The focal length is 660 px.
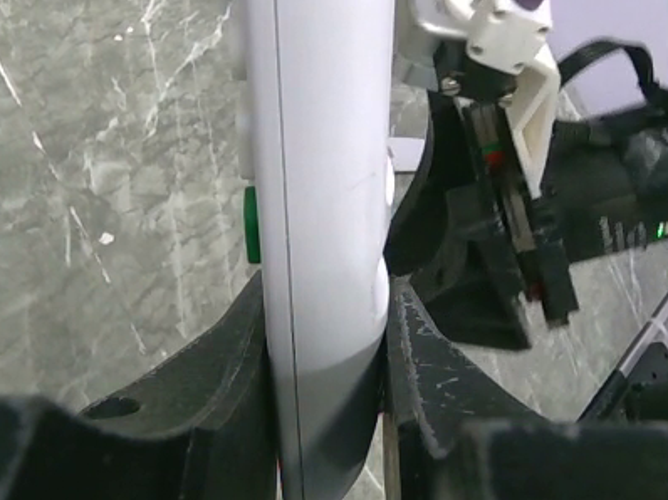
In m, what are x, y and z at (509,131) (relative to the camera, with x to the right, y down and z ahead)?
(0.062, -0.042, 0.228)

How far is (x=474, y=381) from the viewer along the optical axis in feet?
0.29

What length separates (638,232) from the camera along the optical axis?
0.24m

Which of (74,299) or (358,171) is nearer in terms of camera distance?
(358,171)

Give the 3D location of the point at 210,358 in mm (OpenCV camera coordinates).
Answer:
(-18, 16, 100)

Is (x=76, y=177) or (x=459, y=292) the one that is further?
(x=76, y=177)

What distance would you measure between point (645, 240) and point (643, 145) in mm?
37

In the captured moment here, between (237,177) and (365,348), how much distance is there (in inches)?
11.35

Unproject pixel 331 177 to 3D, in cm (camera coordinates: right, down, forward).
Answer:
(0.0, -1.0, 8.9)

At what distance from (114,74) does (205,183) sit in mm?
76

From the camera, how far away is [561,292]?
26.0 centimetres

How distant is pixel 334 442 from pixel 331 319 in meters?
0.03

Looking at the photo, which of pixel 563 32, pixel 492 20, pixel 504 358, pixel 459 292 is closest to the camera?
pixel 492 20

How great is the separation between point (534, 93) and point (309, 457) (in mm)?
135

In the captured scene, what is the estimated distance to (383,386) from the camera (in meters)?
0.11

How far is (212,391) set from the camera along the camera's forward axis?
8.8 cm

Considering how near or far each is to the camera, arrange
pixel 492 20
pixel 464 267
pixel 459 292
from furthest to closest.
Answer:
pixel 459 292 > pixel 464 267 > pixel 492 20

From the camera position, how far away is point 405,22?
7.70 inches

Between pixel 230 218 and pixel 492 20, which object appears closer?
pixel 492 20

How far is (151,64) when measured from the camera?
374 millimetres

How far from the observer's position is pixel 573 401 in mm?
510

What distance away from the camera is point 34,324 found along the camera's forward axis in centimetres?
28.8
